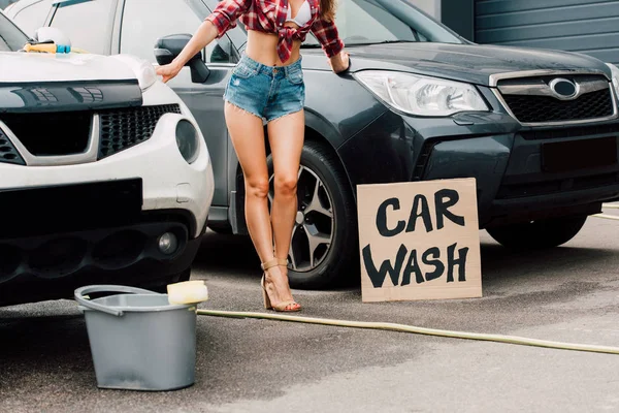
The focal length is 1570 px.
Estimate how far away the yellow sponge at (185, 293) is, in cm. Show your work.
Edge pixels: (167, 295), (208, 290)
Actual size ≈ 13.2 cm
Size in pixels = √((208 − 167)² + (295 − 290)²) = 41 px
Depth = focal length × actual size ÷ size in pixels = 1570 × 13.2 ÷ 41 = 505.5 cm
